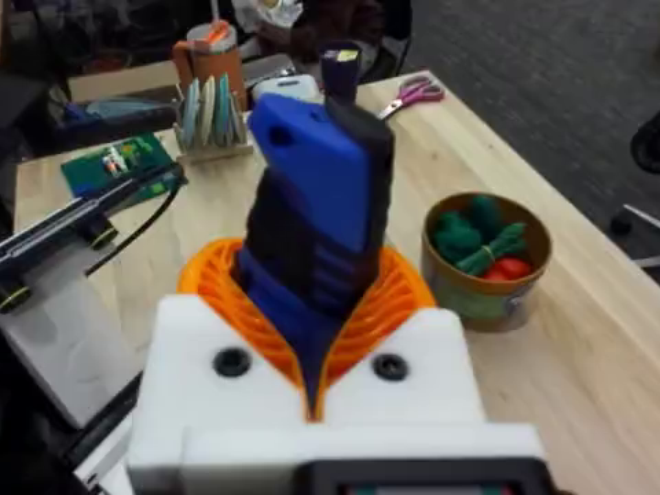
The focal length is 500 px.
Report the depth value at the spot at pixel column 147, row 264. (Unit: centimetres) 71.4 centimetres
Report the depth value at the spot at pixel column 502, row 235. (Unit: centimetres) 62.3 centimetres
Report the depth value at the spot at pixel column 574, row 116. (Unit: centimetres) 228.8 centimetres
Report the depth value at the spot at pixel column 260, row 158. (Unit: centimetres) 91.7 centimetres
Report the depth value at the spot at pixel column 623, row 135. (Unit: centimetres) 217.0 centimetres
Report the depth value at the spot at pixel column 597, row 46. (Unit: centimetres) 232.8 centimetres
